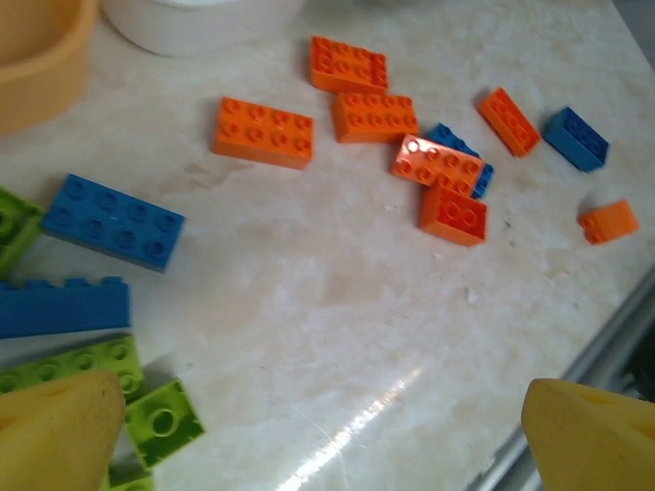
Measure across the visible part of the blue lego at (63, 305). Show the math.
True span ≈ 2.0 cm
Edge pixels: (62, 287), (66, 331)
Span in pixels = √((66 − 62)² + (331 − 287)²) = 44 px
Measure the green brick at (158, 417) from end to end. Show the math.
True span ≈ 3.1 cm
Edge pixels: (146, 395), (176, 450)
Span in pixels = √((176 − 146)² + (450 − 395)²) = 63 px
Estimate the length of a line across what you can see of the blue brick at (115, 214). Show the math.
True span ≈ 3.3 cm
Edge pixels: (102, 252), (123, 193)
Span in pixels = √((123 − 102)² + (252 − 193)²) = 63 px
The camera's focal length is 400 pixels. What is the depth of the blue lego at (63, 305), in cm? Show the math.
Distance = focal length × true span ÷ span in pixels = 400 × 2.0 ÷ 44 = 18.2 cm
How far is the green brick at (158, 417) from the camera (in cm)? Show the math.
Distance = focal length × true span ÷ span in pixels = 400 × 3.1 ÷ 63 = 19.7 cm
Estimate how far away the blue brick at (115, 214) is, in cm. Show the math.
Distance = focal length × true span ÷ span in pixels = 400 × 3.3 ÷ 63 = 21.0 cm
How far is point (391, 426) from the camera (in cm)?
26.5
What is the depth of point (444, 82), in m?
0.363
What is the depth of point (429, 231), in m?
0.308
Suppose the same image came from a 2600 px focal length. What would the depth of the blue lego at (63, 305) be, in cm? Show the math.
Distance = focal length × true span ÷ span in pixels = 2600 × 2.0 ÷ 44 = 118.2 cm
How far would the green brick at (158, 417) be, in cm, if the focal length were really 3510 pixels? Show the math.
Distance = focal length × true span ÷ span in pixels = 3510 × 3.1 ÷ 63 = 172.7 cm
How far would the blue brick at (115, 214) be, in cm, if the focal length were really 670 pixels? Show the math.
Distance = focal length × true span ÷ span in pixels = 670 × 3.3 ÷ 63 = 35.1 cm
